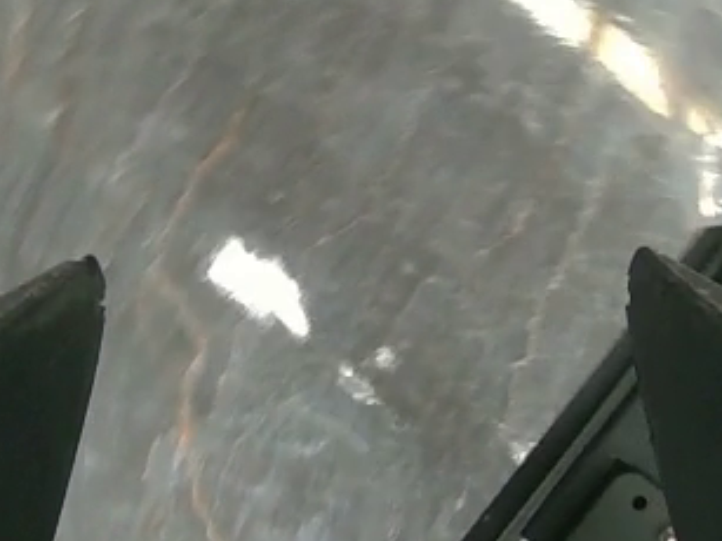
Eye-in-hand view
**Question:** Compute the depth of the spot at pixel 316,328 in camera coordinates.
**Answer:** 38.6 cm

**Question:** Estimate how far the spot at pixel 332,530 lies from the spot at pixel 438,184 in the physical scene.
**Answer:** 15.1 cm

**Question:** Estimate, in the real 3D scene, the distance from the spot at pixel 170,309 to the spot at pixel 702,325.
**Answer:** 29.1 cm

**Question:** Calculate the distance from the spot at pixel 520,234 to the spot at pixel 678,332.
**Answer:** 25.9 cm

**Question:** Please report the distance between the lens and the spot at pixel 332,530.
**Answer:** 39.8 cm

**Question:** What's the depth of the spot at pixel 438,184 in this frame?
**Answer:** 37.9 cm

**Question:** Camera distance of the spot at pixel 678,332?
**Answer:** 12.6 cm

